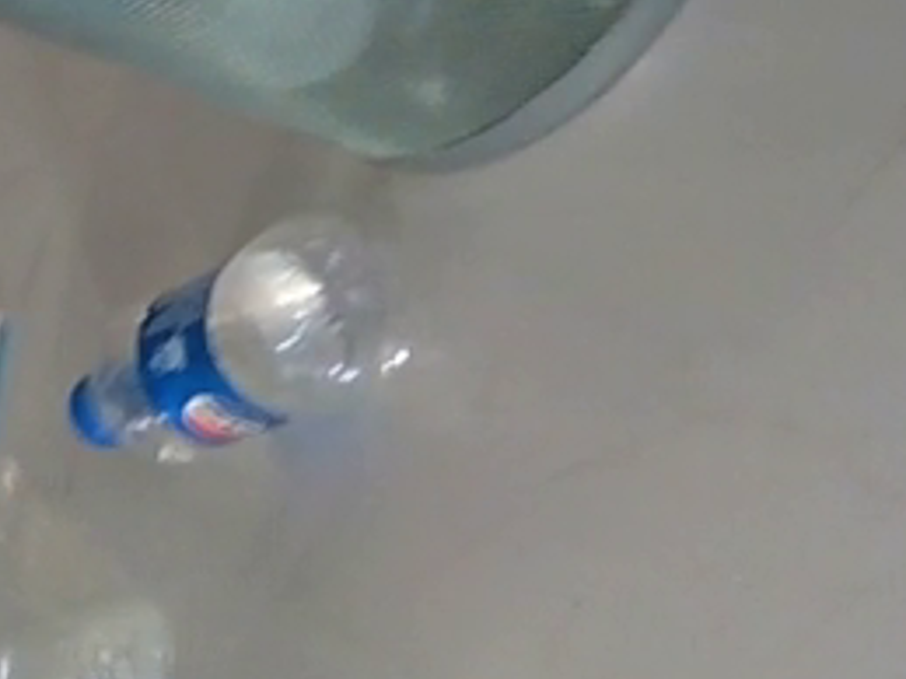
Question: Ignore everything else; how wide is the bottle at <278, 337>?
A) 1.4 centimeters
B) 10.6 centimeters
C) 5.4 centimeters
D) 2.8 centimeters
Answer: C) 5.4 centimeters

